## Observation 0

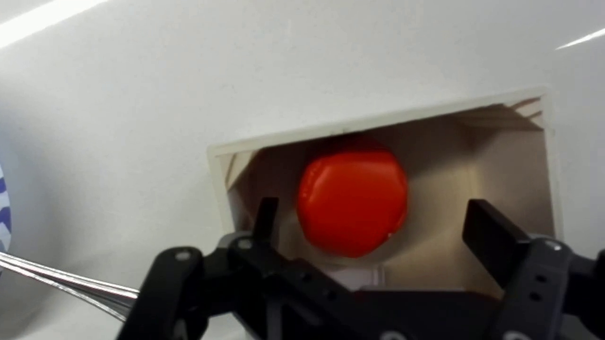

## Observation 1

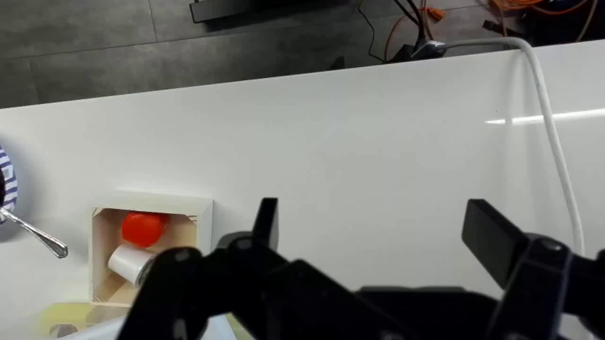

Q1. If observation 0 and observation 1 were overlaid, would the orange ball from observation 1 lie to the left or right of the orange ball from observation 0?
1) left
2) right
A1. 1

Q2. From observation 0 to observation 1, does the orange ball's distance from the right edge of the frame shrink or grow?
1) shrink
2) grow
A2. 2

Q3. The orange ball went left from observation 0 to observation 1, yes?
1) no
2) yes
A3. 2

